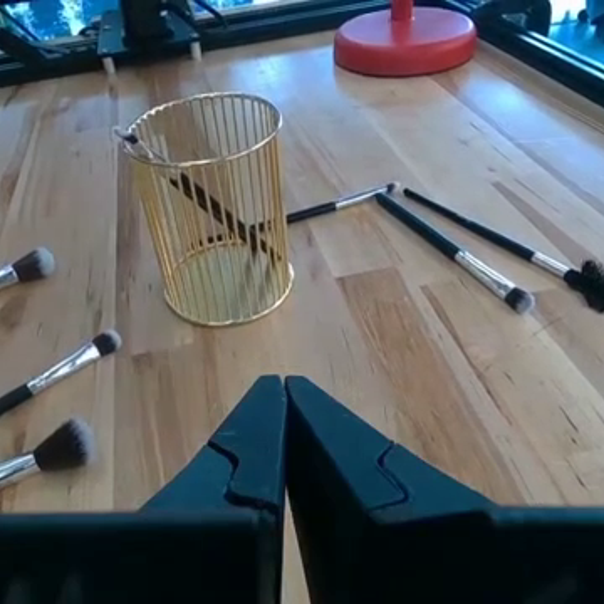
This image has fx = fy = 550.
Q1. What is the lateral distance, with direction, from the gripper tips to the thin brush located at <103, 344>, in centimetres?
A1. About 8.5cm left, I think.

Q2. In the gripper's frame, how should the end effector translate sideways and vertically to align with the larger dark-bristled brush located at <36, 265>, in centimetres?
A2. The gripper should go 14.4cm left and 4.7cm down.

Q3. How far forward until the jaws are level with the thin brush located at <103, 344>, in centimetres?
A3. 18.0cm or so.

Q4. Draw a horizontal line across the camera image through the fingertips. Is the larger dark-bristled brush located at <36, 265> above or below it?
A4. In the camera image, the larger dark-bristled brush located at <36, 265> is above the fingertips.

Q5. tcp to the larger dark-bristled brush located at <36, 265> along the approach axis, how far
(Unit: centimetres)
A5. About 25.1cm.

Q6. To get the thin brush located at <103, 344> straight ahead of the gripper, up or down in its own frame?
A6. The gripper should go down.

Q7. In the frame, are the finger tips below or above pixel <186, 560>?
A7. The finger tips appear above pixel <186, 560> in the frame.

